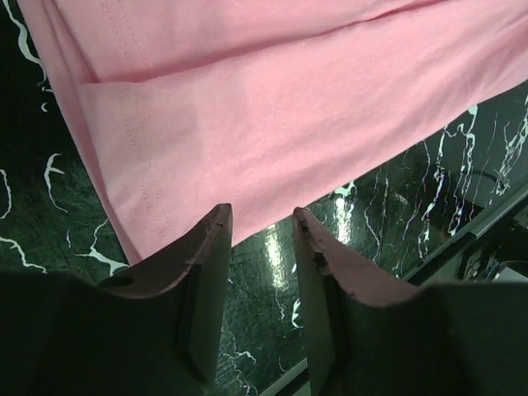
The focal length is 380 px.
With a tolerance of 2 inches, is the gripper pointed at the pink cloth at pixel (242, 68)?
yes

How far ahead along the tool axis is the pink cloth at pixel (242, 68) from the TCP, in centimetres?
6.6 centimetres

